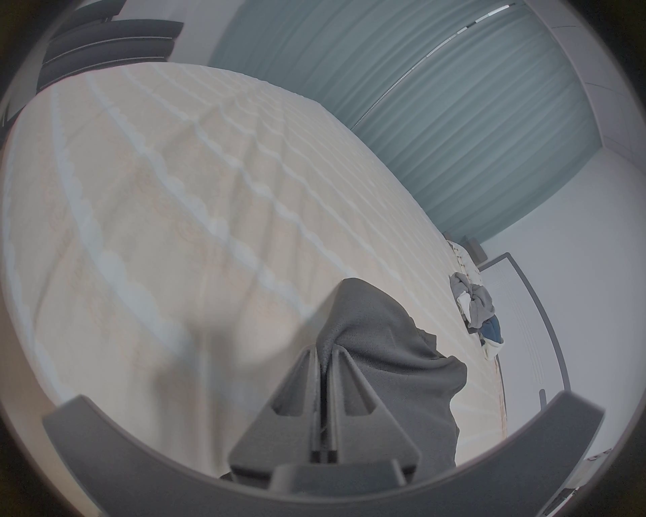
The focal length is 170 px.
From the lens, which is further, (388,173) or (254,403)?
(388,173)

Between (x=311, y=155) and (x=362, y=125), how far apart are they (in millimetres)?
1239

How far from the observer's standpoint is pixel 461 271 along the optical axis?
39.05 inches

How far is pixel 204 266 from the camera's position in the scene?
0.334ft

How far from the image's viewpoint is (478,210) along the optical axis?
1.266 m

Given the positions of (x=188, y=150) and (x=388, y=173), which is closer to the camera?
(x=188, y=150)

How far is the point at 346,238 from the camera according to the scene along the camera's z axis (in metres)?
0.234

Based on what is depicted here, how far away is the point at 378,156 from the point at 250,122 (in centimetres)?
134.9

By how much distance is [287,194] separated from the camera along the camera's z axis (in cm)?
19.9

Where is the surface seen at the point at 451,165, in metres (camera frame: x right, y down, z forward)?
(1.059, -0.766, 1.125)

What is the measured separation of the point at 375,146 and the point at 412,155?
1.012 ft

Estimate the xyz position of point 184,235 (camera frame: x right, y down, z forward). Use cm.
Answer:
(-9.5, -1.7, 10.1)

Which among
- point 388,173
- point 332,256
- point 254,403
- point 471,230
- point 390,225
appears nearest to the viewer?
point 254,403

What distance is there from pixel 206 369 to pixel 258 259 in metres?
0.084

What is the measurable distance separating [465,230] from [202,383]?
2.067 m

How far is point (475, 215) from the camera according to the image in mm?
1306

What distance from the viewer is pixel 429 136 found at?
1047mm

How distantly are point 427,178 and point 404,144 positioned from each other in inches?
13.81

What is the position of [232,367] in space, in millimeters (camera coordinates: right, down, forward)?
(-52, 62, 84)

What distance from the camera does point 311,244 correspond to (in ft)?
0.595

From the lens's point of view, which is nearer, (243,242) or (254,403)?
(254,403)

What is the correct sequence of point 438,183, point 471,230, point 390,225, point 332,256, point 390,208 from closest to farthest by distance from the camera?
point 332,256, point 390,225, point 390,208, point 438,183, point 471,230

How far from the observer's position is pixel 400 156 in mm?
1221
